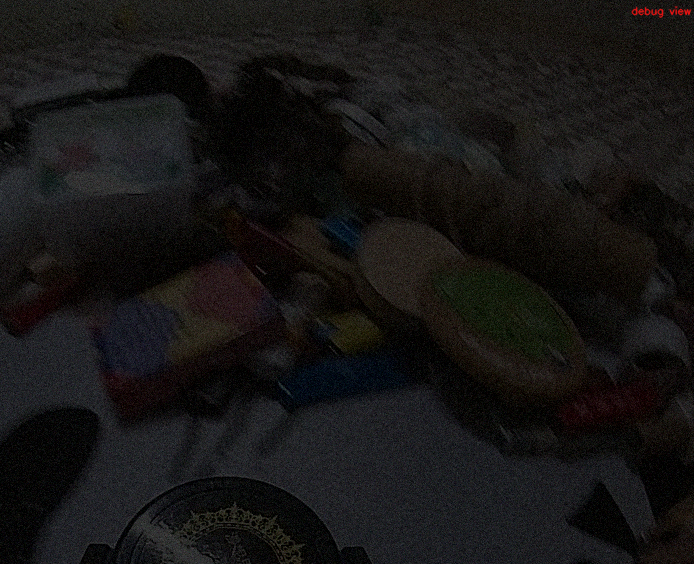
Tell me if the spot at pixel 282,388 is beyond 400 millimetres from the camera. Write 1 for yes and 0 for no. 0
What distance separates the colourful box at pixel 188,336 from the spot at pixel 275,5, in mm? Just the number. 1014
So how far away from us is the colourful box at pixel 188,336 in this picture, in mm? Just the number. 236
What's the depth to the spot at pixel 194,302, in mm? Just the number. 255
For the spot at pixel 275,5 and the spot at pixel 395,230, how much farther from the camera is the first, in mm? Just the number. 726
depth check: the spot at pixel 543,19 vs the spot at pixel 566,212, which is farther spot at pixel 543,19
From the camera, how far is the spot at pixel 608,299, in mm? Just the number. 321
